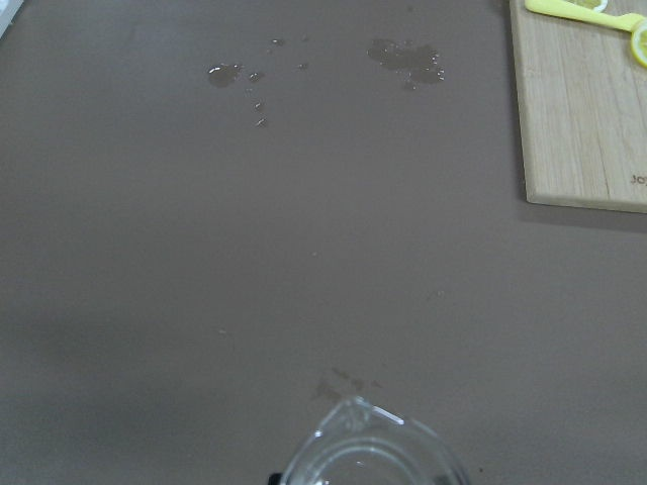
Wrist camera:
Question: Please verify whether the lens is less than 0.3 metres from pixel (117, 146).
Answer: no

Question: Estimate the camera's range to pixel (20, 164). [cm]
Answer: 45 centimetres

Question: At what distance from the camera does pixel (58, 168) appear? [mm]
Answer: 445 millimetres

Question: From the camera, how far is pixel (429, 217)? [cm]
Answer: 41 centimetres

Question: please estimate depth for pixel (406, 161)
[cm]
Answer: 44 centimetres

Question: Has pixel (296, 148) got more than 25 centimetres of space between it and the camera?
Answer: yes

